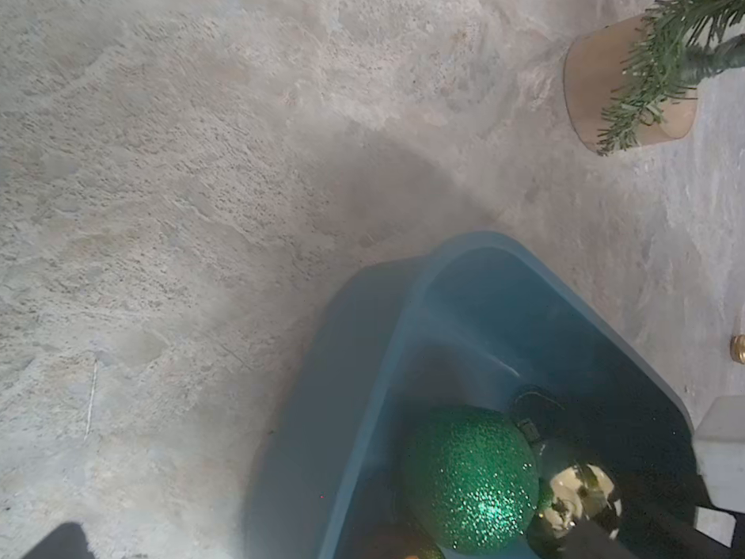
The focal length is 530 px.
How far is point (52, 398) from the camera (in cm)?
16.8
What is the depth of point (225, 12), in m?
0.21
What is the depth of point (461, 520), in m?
0.21
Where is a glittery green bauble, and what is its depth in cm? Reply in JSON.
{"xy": [471, 484], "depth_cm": 20.9}
